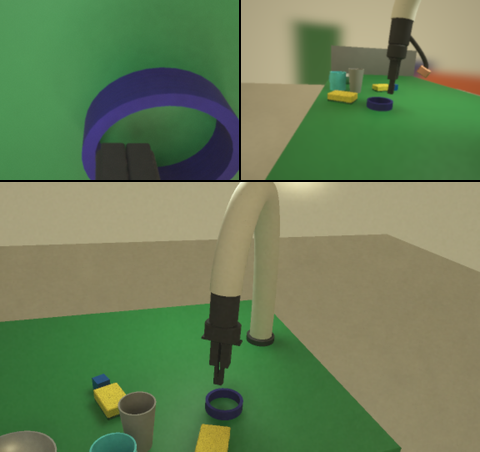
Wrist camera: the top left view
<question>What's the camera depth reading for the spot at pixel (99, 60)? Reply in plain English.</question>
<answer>Approximately 137 mm.</answer>
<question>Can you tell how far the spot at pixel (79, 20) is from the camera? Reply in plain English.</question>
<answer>The camera is 123 mm from the spot at pixel (79, 20).</answer>
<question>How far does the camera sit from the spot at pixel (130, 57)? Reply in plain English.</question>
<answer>The depth is 137 mm.</answer>
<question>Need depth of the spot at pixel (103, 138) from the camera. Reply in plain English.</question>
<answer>Close to 172 mm.</answer>
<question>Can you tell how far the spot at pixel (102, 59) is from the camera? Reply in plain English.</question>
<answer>Depth: 137 mm.</answer>
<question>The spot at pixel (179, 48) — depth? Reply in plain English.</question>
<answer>The depth is 135 mm.</answer>
